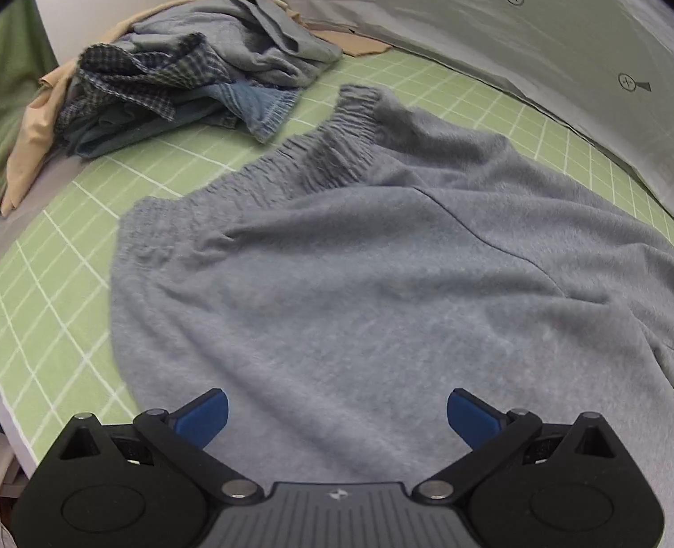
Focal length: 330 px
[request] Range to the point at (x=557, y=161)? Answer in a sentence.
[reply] The camera is 31 centimetres from the point at (x=557, y=161).
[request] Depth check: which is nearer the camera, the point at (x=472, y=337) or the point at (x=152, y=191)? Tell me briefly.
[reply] Going with the point at (x=472, y=337).
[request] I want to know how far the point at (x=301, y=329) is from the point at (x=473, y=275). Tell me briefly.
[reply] Best guess: 11 centimetres.
